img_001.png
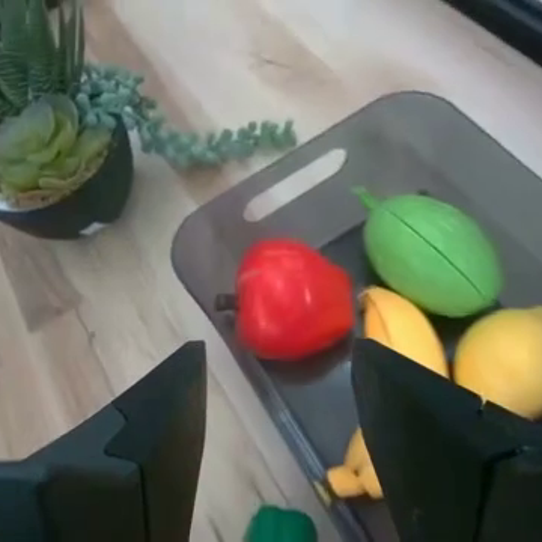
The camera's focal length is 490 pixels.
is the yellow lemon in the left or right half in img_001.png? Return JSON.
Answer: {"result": "right"}
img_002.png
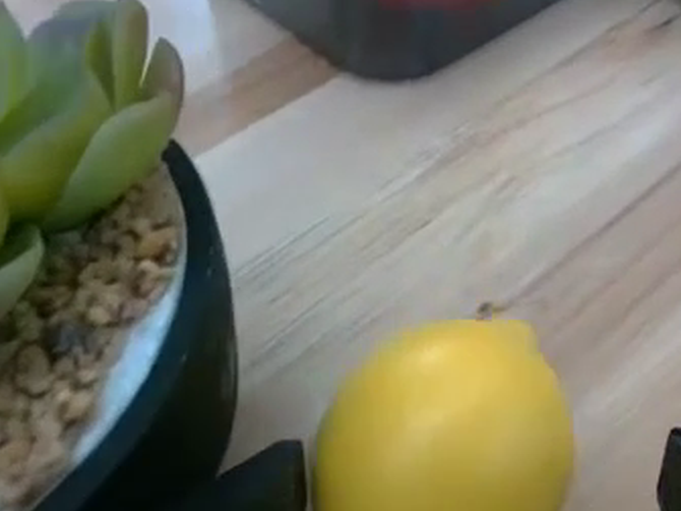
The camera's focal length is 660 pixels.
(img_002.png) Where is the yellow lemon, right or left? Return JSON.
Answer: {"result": "right"}
